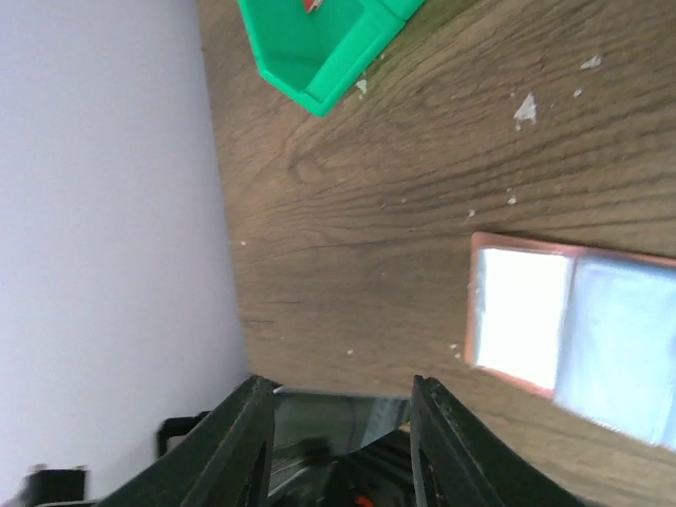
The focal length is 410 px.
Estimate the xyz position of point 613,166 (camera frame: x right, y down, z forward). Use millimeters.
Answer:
(157, -49, 231)

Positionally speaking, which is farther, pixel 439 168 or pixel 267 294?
pixel 267 294

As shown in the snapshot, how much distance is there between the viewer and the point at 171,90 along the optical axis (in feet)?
2.260

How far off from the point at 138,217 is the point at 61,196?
4.13 inches

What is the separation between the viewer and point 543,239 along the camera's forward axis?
0.267 m

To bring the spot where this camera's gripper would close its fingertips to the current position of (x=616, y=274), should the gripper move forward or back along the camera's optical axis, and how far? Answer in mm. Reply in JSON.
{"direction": "forward", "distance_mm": 130}

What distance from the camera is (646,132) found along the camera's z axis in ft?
0.711

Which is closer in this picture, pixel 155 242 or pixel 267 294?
pixel 267 294

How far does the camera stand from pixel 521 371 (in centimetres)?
27.9

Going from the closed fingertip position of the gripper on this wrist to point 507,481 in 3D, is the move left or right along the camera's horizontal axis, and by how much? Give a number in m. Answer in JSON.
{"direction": "right", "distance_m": 0.021}

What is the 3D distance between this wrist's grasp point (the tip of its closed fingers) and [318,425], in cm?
6.9

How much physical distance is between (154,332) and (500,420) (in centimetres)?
53.1

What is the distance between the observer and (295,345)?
1.759 feet

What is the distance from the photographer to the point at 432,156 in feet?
1.077

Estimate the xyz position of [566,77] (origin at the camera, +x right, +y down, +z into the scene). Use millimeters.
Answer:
(138, -105, 243)

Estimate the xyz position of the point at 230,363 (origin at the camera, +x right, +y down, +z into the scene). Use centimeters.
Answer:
(-18.4, 19.3, 72.1)

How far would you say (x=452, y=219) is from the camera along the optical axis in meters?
0.320

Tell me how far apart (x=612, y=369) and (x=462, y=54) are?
0.752 ft

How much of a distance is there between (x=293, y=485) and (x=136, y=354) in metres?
0.552

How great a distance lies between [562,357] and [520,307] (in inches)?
1.51

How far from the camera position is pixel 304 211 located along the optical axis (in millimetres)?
480

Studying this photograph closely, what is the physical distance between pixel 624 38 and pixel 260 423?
0.264 meters

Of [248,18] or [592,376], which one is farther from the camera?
[248,18]

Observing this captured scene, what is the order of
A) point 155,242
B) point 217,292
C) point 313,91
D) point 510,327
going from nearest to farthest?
point 510,327
point 313,91
point 155,242
point 217,292

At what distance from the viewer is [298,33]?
1.320 feet

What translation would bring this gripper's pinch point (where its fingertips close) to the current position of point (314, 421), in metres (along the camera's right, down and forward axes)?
(-0.010, 0.029, 0.060)

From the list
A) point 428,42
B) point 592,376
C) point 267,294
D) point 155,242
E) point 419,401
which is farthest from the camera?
point 155,242
